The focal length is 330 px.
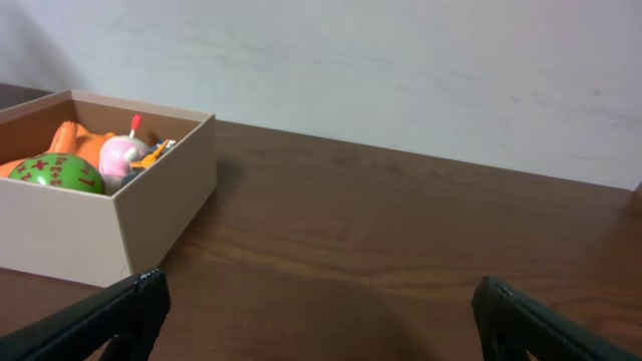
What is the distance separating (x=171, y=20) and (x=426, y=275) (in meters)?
0.560

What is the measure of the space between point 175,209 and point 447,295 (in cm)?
28.7

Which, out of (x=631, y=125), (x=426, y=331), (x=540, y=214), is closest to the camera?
(x=426, y=331)

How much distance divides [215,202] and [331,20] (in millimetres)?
339

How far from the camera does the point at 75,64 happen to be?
0.617 m

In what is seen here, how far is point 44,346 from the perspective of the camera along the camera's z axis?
0.188 ft

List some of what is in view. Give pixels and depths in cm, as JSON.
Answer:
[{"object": "pale wall", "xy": [401, 70], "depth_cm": 54.5}, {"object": "green ball", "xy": [55, 173], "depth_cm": 26.3}, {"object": "container", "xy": [151, 215], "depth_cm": 28.6}]

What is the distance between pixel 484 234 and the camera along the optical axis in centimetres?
42.0

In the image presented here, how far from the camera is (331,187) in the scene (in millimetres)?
477

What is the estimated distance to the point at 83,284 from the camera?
0.931ft

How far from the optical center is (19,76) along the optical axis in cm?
65.1

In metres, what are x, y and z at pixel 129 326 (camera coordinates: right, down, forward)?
(-0.046, 0.036, 0.079)

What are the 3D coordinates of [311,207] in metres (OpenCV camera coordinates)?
(-0.009, 0.037, 0.428)

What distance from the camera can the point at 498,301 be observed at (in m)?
0.084

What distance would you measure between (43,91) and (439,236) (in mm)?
788

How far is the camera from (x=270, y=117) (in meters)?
0.619

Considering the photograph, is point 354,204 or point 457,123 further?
point 457,123

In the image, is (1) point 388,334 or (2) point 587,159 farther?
(2) point 587,159
